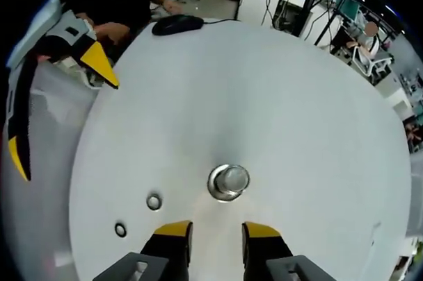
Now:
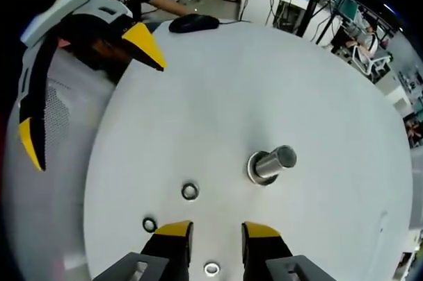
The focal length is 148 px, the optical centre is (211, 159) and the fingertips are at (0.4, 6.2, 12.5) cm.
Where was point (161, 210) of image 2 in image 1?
[130, 217]
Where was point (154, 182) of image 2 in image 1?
[124, 190]
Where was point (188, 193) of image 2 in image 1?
[152, 203]
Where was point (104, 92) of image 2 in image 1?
[86, 100]
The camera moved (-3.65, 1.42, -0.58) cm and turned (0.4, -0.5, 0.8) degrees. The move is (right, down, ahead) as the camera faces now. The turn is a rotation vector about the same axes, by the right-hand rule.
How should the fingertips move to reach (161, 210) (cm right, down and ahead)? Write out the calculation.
Match in image 1: (130, 217)
Lens distortion: too large to triangulate
Depth by eye ≈ 14.9 cm
Right of the camera ≈ -5.4 cm
Down from the camera ≈ 5.7 cm
From the fingertips = (right, down, depth) - fingertips = (-5.4, 5.7, 14.9) - (0.4, 6.2, 12.5) = (-5.8, -0.5, 2.4) cm
Between the fingers? no
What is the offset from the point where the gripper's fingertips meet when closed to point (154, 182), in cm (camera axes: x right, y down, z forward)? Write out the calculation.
Match in image 1: (124, 190)
Lens distortion: too large to triangulate
Depth by eye ≈ 15.7 cm
Right of the camera ≈ -6.3 cm
Down from the camera ≈ 2.6 cm
From the fingertips = (right, down, depth) - fingertips = (-6.3, 2.6, 15.7) - (0.4, 6.2, 12.5) = (-6.7, -3.6, 3.2) cm
Between the fingers? no
